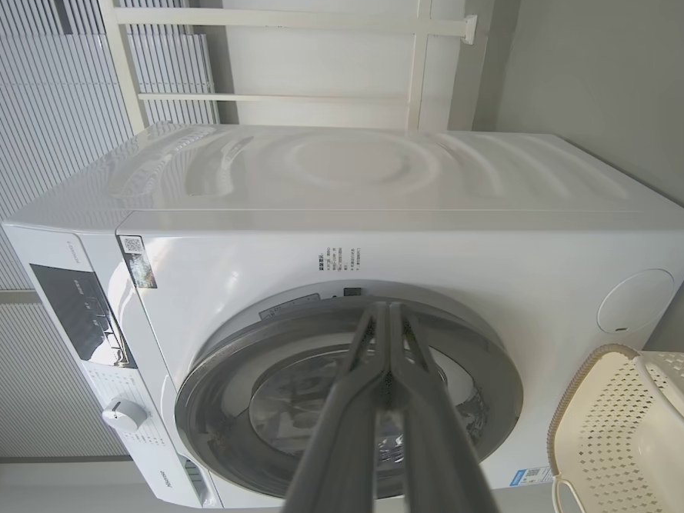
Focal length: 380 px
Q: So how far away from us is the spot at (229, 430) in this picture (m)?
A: Approximately 0.539 meters
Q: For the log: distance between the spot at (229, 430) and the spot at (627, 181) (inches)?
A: Approximately 28.6 inches
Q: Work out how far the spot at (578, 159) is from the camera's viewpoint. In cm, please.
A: Approximately 64.8 centimeters
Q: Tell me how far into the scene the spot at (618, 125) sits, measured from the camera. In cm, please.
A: Approximately 62.6 centimeters
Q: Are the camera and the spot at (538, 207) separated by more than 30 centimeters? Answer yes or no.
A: Yes
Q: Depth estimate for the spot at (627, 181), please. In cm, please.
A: Approximately 56.9 centimeters
